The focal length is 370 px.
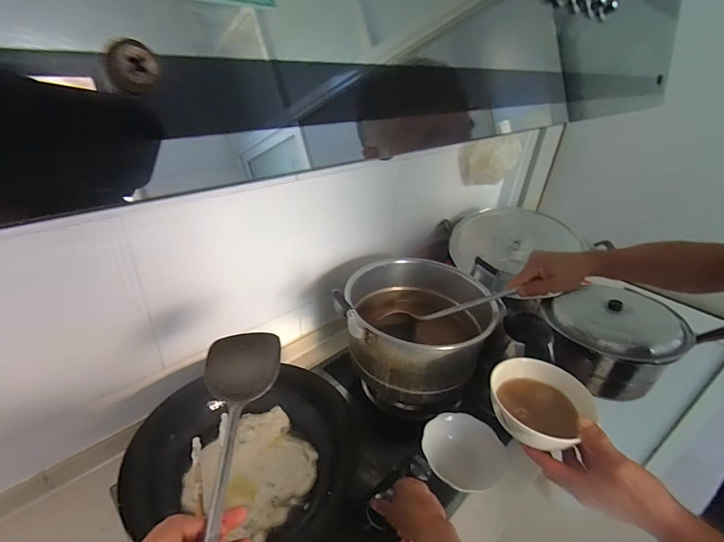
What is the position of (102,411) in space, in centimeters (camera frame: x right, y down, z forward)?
(-44.7, 24.2, 63.7)

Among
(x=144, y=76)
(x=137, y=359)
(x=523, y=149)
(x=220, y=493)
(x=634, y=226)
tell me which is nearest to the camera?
(x=144, y=76)

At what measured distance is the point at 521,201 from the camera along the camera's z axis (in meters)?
1.35

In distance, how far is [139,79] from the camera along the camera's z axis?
90 mm

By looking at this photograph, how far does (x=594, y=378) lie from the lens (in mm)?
841

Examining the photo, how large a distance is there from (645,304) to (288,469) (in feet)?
2.82

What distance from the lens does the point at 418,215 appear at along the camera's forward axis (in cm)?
123.5

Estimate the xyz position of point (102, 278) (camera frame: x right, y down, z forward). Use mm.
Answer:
(-411, 11, 586)

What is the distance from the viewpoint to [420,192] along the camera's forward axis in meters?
1.18

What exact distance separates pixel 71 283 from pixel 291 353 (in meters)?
0.46

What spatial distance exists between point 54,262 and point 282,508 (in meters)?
0.50

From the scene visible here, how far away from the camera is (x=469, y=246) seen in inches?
46.06

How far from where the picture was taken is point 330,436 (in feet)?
1.95

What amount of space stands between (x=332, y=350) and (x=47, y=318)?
53.8cm

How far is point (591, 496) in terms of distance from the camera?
0.44 meters

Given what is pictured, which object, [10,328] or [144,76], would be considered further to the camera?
[10,328]

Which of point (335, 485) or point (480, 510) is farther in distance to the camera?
point (480, 510)

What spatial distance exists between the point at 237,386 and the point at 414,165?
0.89 m

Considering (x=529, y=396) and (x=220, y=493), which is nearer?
(x=220, y=493)

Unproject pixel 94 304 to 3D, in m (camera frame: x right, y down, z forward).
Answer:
(-0.432, 0.054, 0.598)

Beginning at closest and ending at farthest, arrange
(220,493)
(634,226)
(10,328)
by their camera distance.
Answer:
(220,493)
(10,328)
(634,226)

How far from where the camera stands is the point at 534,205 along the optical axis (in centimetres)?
132.8

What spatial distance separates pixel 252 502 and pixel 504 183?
1266mm
